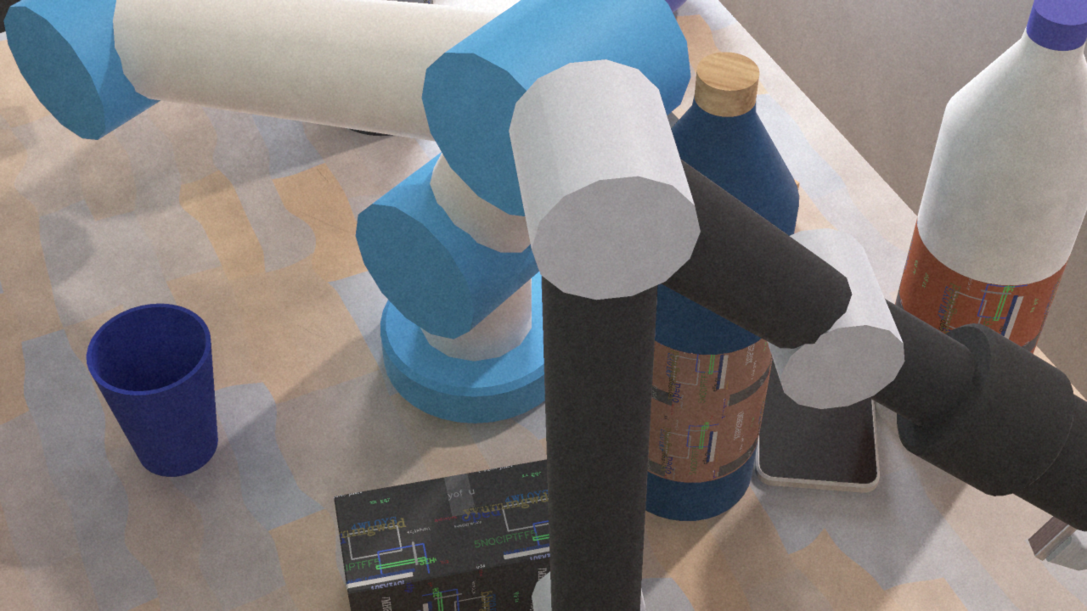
Q1. Depth to the bottle at pixel (1005, 187), please.
A. 129.3 cm
B. 76.5 cm
A1. B.

Q2. How distant is the cup at pixel (155, 361) from the box at pixel (447, 541)?
A. 24.7 cm
B. 40.4 cm
A2. A.

Q3. Let me know whether the box at pixel (447, 541) is farther from the camera than 100 cm.
A. Yes
B. No
A3. B.

Q4. Work out which of pixel (63, 85) and pixel (14, 72) is closer to the camera.
A. pixel (63, 85)
B. pixel (14, 72)
A4. A.

Q5. Give the depth of the cup at pixel (155, 361) relative to the camera.
A. 52.4 cm
B. 91.2 cm
A5. B.

Q6. How much extra depth does pixel (122, 199) have over pixel (387, 219)?
A. 38.0 cm
B. 23.6 cm
A6. B.

Q7. I'd like the distance from the camera to pixel (509, 0).
A. 126.6 cm
B. 70.8 cm
C. 226.4 cm
D. 39.6 cm
A7. A.

Q8. What's the camera depth reading for pixel (515, 423)?
A. 94.3 cm
B. 192.5 cm
A8. A.

